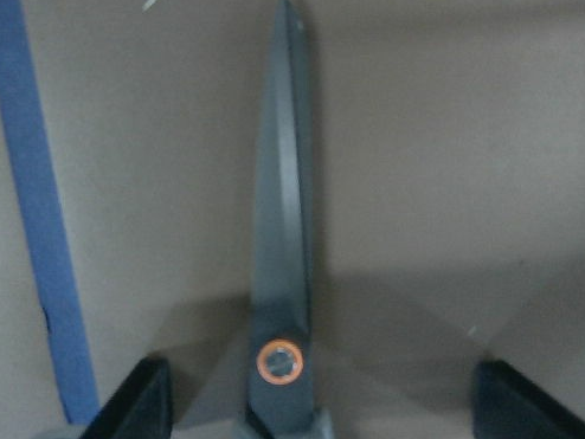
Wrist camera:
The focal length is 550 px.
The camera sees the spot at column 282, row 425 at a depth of 137 mm.
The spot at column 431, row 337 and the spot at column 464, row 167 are 42 mm apart.
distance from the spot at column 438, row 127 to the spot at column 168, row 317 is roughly 80 mm
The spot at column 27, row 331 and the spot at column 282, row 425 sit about 68 mm from each other.
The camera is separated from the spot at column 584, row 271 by 132 mm.
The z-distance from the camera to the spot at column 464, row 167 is 129 mm.
